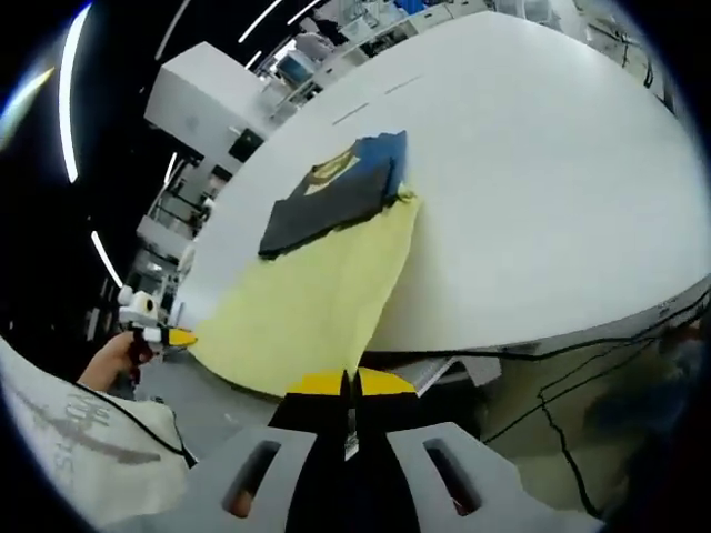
Question: How far is pixel (268, 96) from me, looking through this camera?
Answer: approx. 2.100m

Question: Estimate the distance between the camera and pixel (194, 154).
Answer: approx. 2.756m

Question: depth from camera for pixel (452, 217)
Answer: approx. 0.219m

Question: Pick the nearer of pixel (473, 308) and pixel (226, 208).
Answer: pixel (473, 308)

